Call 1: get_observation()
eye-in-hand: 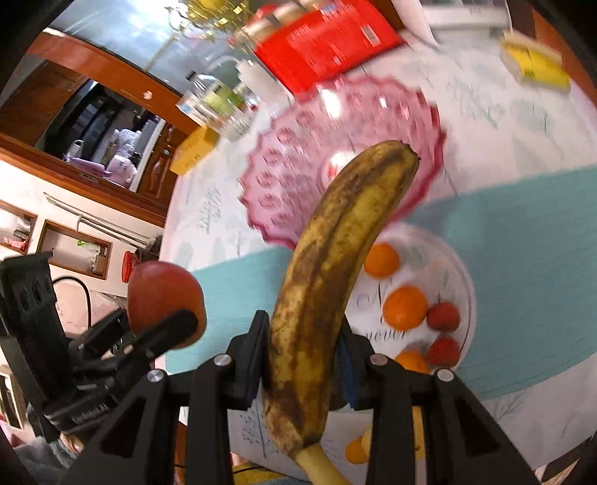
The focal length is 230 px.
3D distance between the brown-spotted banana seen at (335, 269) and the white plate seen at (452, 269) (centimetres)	18.2
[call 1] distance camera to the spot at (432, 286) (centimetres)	20.9
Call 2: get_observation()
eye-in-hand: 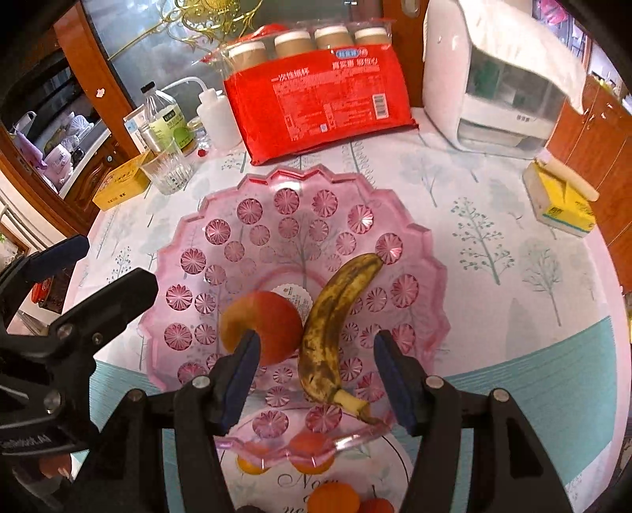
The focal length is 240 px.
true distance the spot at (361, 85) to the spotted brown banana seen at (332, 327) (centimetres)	34.0
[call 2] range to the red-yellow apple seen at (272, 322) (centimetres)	18.5
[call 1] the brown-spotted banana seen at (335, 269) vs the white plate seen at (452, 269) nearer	brown-spotted banana
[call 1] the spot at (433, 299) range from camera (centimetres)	20.5
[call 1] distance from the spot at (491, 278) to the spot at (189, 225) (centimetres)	58.2
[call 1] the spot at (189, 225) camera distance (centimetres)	50.8
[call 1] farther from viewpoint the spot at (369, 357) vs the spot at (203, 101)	spot at (203, 101)
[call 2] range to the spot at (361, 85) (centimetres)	27.8
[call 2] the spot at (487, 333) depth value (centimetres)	20.3
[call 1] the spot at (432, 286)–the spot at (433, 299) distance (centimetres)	1.3
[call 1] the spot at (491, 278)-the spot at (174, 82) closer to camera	spot at (491, 278)
